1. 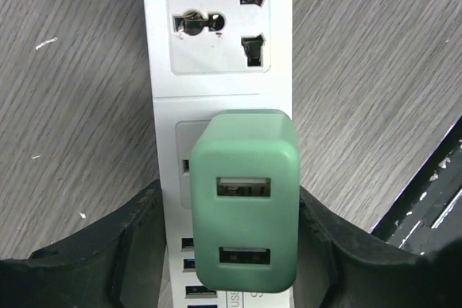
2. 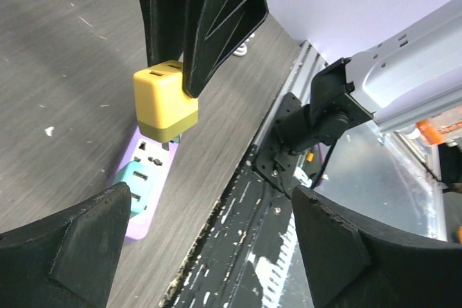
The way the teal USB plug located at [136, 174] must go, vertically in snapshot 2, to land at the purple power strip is down.
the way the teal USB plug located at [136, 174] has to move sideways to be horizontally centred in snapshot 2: right.
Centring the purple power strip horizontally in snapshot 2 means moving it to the right.
